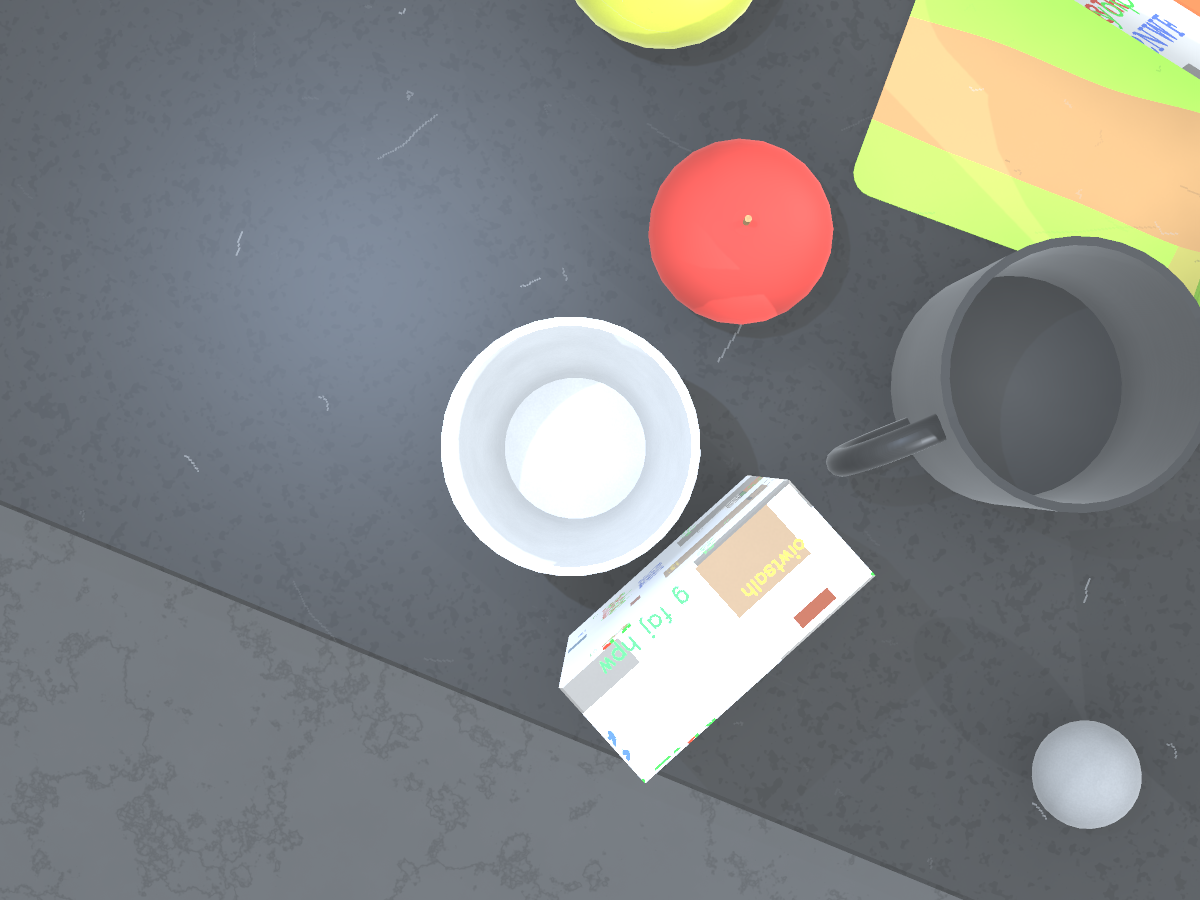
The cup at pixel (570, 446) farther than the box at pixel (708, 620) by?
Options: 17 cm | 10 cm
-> 17 cm
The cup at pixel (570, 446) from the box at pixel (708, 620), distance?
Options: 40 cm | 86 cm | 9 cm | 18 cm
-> 18 cm
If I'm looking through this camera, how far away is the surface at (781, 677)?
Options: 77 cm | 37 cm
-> 77 cm
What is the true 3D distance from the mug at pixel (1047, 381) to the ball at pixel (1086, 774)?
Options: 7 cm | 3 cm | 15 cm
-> 15 cm
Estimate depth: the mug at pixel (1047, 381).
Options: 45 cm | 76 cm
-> 76 cm
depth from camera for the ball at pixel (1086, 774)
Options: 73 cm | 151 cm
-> 73 cm
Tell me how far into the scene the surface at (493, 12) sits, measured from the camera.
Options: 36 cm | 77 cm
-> 77 cm
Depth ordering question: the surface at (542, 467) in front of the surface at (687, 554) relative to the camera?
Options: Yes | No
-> No
